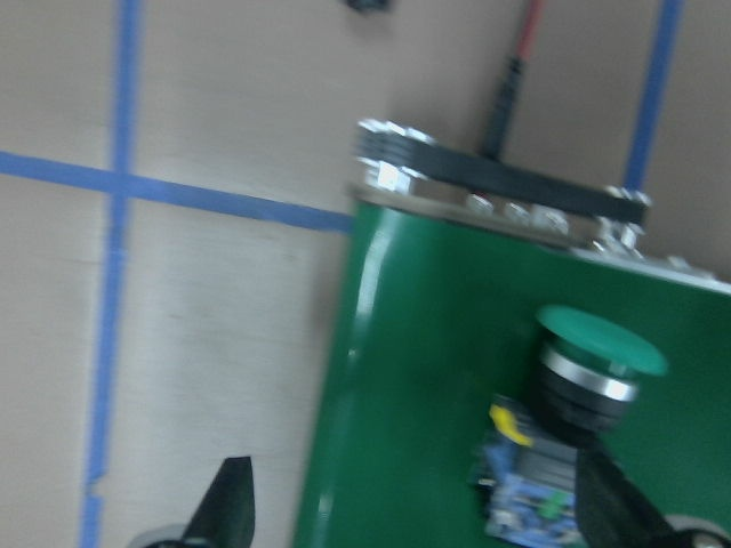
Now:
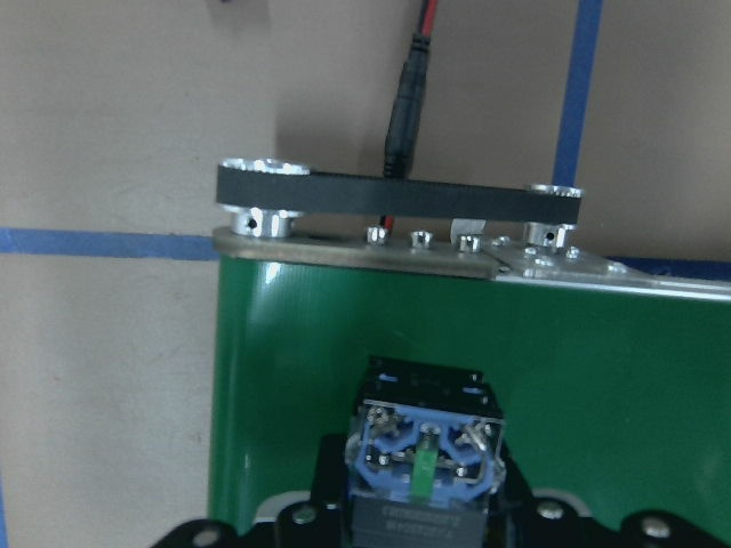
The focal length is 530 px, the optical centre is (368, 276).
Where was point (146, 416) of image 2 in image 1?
[244, 360]
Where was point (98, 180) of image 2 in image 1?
[238, 152]
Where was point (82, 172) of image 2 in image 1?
[227, 144]
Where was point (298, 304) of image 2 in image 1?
[411, 249]
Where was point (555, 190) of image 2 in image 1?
[625, 193]
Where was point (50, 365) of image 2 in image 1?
[172, 305]
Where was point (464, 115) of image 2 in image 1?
[546, 127]
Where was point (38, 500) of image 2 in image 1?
[139, 425]
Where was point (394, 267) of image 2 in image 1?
[493, 226]
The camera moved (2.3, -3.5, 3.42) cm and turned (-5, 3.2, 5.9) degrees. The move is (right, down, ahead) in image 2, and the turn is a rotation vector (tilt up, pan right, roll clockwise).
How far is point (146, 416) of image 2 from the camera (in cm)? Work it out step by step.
Same point in image 1: (244, 360)
Lens distortion: small
Without the rotation = (244, 360) rotated by (5, -3.2, -5.9) degrees = (221, 328)
Parallax in y = 328 - 416 = -88 px
Pixels from centre = 328 - 276 = 52 px
Depth = (focal length · move down - pixels from centre · move ahead) / parallax = (530 · (-3.5) - 52 · 3.42) / (-88) = (-1855 - 177.84) / (-88) = -2032.84 / (-88) = 23.1 cm
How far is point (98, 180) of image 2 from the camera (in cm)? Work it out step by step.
Same point in image 1: (238, 152)
Lens distortion: small
Without the rotation = (238, 152) rotated by (5, -3.2, -5.9) degrees = (188, 116)
Parallax in x = 188 - 98 = 90 px
Pixels from centre = 188 - 368 = -180 px
Depth = (focal length · move right - pixels from centre · move ahead) / parallax = (530 · 2.3 - (-180) · 3.42) / 90 = (1219 - (-615.6)) / 90 = 1834.6 / 90 = 20.4 cm
